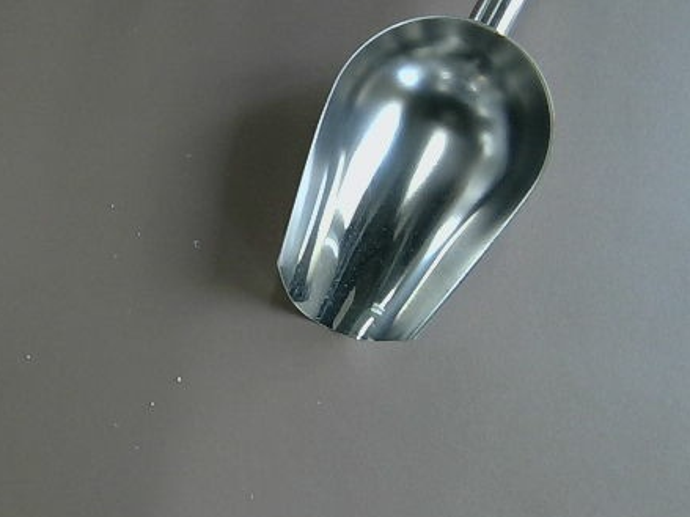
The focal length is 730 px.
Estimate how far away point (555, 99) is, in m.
0.354
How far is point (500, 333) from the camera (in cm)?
33.7
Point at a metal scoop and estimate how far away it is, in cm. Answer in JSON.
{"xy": [433, 135], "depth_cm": 33.1}
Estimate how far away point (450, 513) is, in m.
0.325
